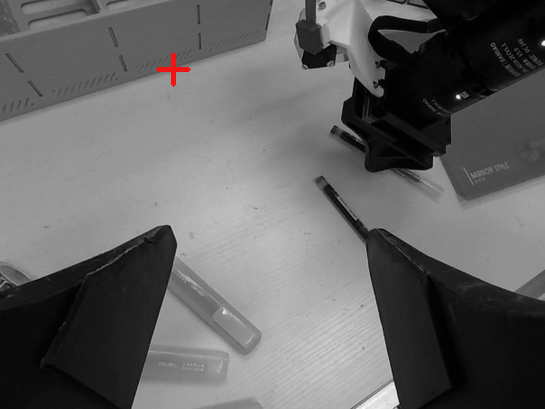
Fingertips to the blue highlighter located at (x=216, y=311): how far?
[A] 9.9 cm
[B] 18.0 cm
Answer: B
